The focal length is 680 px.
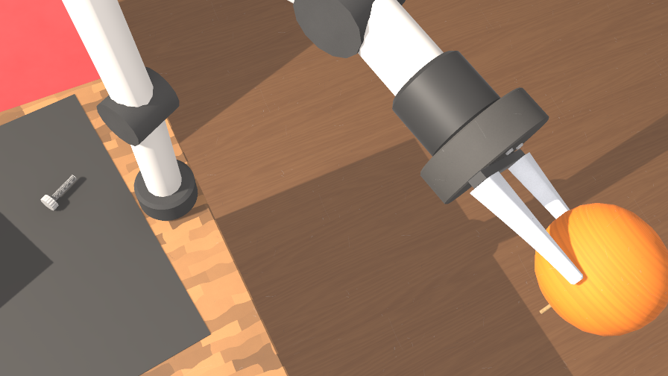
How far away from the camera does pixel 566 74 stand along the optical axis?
1771 millimetres

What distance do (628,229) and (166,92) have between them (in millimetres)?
437

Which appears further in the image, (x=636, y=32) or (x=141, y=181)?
(x=636, y=32)

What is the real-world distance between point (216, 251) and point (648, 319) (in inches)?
19.95

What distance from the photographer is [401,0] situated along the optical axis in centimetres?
44.1

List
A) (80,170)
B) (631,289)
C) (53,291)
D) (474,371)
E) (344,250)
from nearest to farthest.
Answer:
(631,289)
(53,291)
(80,170)
(474,371)
(344,250)

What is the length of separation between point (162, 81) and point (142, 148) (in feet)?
0.26

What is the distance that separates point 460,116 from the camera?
39.6 centimetres

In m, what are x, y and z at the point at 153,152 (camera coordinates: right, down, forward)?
(-0.183, -0.036, 0.695)

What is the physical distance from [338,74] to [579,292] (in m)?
1.42

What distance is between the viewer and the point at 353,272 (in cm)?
146.7

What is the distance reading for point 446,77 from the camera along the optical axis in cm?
40.0

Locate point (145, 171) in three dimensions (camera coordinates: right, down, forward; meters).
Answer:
(-0.201, -0.017, 0.728)

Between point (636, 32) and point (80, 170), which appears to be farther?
point (636, 32)

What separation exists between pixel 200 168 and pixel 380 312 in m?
0.53

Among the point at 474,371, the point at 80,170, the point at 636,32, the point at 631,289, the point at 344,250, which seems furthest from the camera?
the point at 636,32

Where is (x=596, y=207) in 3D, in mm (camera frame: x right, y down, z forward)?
(150, 11, 390)

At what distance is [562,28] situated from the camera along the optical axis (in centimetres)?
185.2

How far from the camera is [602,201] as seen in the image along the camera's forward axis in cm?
158.5

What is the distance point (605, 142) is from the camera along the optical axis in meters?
1.67

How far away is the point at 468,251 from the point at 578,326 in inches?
44.45

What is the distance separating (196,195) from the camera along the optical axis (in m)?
0.80
